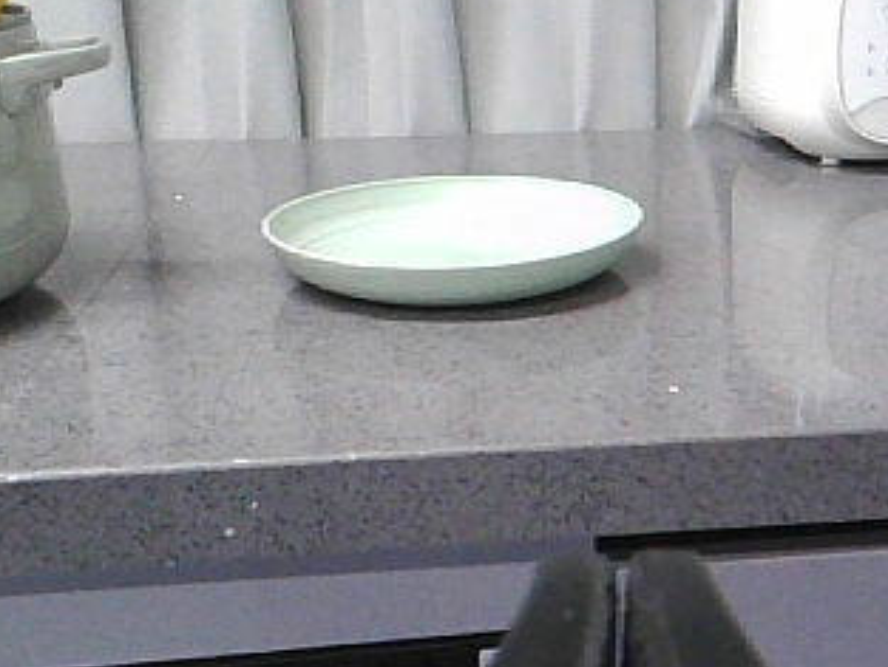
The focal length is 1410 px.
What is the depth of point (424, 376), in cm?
58.1
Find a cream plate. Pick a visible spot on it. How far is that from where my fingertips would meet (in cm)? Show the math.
Where the fingertips would meet: at (624, 658), depth ≈ 12.0 cm
Cream plate: at (432, 236), depth ≈ 75.9 cm
Ahead = object depth - fingertip depth = 75.9 - 12.0 = 63.9 cm
Right of the fingertips ≈ -10.3 cm
Down from the fingertips ≈ -6.8 cm
Distance = √(ahead² + right² + down²) = √(63.9² + (-10.3)² + (-6.8)²) = 65.1 cm
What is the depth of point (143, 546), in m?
0.505
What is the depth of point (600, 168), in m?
0.979
